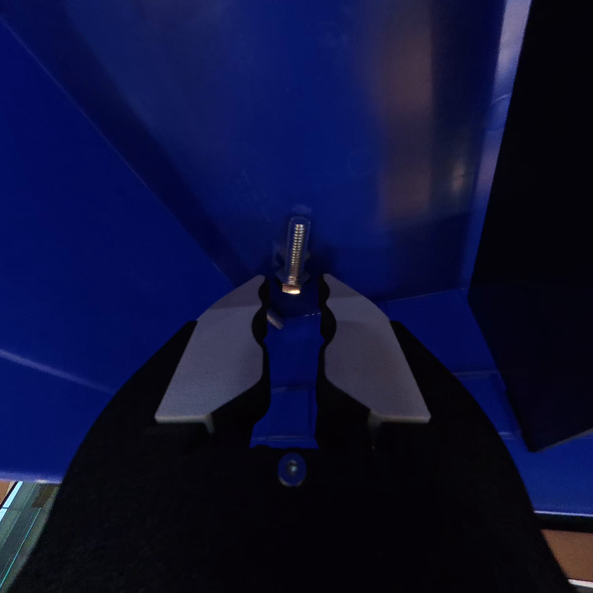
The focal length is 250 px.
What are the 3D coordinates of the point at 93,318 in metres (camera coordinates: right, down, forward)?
(-0.066, 0.007, 0.081)

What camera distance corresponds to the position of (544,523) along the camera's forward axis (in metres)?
0.24

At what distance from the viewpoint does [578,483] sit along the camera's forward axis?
0.307 ft

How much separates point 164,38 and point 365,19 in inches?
2.19

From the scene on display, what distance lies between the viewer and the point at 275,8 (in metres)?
0.07

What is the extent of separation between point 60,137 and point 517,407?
0.659 ft

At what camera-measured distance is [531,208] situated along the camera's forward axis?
0.250 ft

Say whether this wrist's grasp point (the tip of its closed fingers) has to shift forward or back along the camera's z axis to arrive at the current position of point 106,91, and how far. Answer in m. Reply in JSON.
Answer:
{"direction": "back", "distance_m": 0.063}

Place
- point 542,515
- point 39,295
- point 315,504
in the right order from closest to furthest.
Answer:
1. point 315,504
2. point 39,295
3. point 542,515

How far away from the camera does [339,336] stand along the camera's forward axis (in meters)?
0.09

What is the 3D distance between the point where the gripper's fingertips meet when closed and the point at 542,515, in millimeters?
341

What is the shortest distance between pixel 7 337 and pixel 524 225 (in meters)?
0.15

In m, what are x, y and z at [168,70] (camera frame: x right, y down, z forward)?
(-0.039, -0.069, 0.076)

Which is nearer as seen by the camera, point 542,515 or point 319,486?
point 319,486

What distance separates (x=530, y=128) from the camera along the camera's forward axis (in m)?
0.07

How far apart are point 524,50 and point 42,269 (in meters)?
0.14

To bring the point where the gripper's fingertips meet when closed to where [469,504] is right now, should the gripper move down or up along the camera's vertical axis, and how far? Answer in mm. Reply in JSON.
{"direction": "down", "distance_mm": 47}

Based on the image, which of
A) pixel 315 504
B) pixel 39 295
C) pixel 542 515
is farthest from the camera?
pixel 542 515

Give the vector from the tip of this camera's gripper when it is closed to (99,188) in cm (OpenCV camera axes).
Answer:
(-6.9, -2.9, -5.4)

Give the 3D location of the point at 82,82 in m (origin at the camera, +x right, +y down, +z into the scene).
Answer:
(-0.068, -0.068, 0.079)

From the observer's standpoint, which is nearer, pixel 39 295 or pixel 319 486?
pixel 319 486

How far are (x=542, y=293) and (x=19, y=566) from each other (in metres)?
7.58

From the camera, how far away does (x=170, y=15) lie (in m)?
0.07

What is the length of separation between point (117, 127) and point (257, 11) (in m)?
0.06

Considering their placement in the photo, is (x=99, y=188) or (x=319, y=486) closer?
(x=319, y=486)

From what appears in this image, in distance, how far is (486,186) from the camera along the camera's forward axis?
0.10m

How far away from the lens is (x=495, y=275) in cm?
10.7
